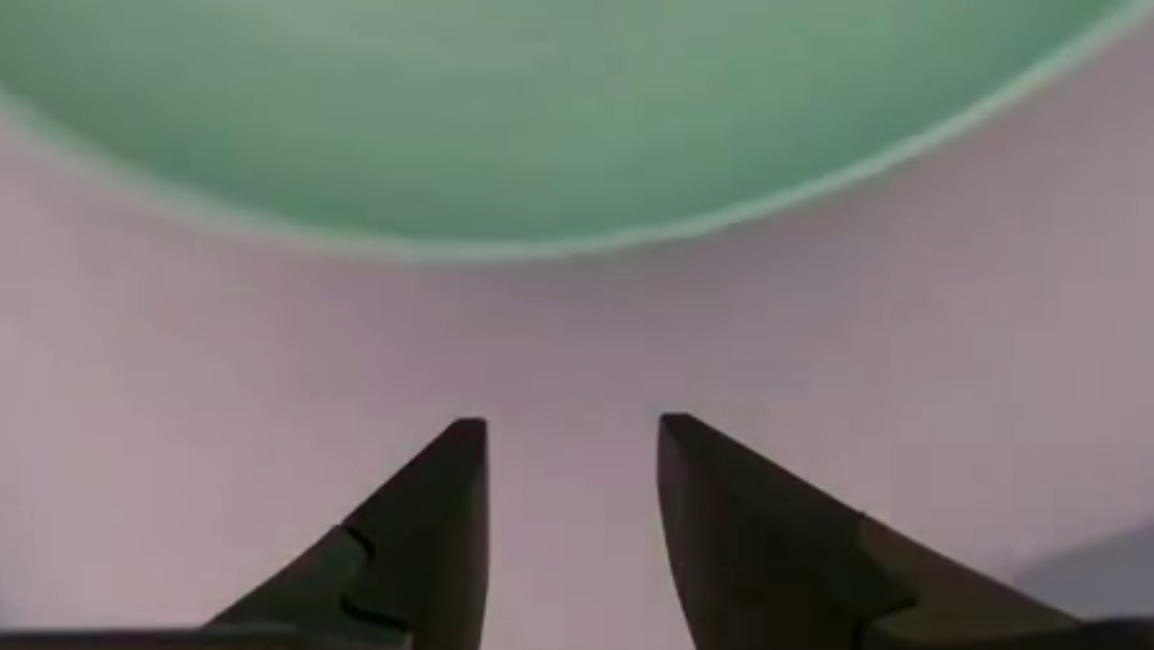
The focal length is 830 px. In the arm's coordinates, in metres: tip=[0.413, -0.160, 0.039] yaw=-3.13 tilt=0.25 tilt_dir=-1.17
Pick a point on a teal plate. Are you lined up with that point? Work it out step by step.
Teal plate: at (426, 42)
Spot straight below the gripper: (566, 381)
Error right in the image: about -0.023 m
Error up in the image: about 0.057 m
Image right, in the arm's axes = (cos(yaw), sin(yaw)) = (cos(-3.13), sin(-3.13)) = (-1.000, -0.012)
Image up, in the arm's axes = (-sin(yaw), cos(yaw)) = (0.012, -1.000)
Move = error right * image right + error up * image up = -0.023 * (-1.000, -0.012) + 0.057 * (0.012, -1.000) = (0.024, -0.057) m
Target = tip + move = (0.413, -0.160) + (0.024, -0.057) = (0.437, -0.217) m
Length of the move = sqrt(0.024^2 + (-0.057)^2) = 0.062 m
Lined up (within 0.02 m)? 0.062 >= 0.02, so no
